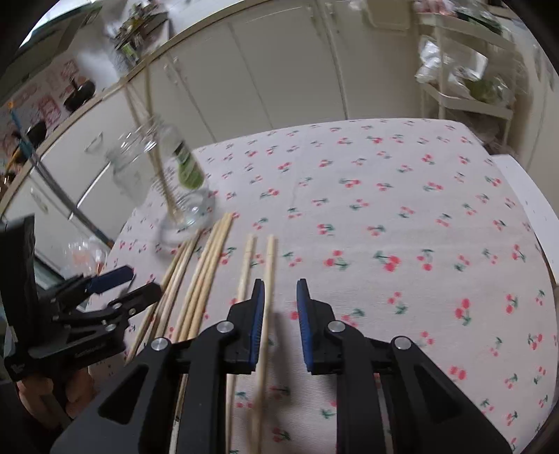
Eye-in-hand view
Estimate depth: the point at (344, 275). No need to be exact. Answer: 141 mm
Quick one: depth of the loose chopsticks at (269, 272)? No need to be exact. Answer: 159 mm
